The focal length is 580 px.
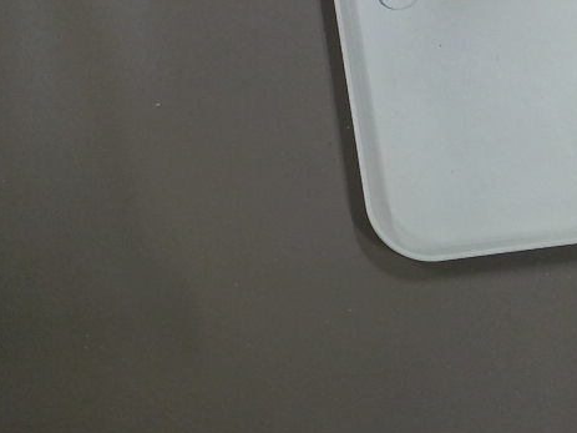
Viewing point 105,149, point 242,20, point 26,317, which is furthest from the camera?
point 242,20

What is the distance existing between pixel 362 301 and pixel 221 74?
0.152 meters

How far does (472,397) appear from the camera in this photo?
29.8 centimetres

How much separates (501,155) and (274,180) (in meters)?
0.132

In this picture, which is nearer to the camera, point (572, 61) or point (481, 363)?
point (481, 363)

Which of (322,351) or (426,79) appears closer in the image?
(322,351)

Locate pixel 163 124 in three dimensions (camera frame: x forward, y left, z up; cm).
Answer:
(32.9, 7.0, 5.2)

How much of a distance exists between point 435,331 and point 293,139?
0.132 meters

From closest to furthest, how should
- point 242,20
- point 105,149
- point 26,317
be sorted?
point 26,317, point 105,149, point 242,20

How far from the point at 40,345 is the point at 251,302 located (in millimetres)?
108

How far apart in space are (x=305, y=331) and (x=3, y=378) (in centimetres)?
15.3

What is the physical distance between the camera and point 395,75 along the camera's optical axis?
1.120ft

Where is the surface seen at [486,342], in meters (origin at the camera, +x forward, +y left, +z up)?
(0.305, -0.106, -0.067)

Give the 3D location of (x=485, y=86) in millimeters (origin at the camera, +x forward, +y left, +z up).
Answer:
(341, -117, 77)

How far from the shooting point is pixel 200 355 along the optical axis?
0.299 m

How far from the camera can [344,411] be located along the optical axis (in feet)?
0.967

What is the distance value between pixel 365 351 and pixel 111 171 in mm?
168

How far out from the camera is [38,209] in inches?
12.41

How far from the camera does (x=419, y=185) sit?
32.5cm

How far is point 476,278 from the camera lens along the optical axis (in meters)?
0.314

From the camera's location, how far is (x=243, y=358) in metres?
0.300

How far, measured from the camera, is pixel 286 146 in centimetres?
32.8

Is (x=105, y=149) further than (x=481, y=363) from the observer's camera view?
Yes
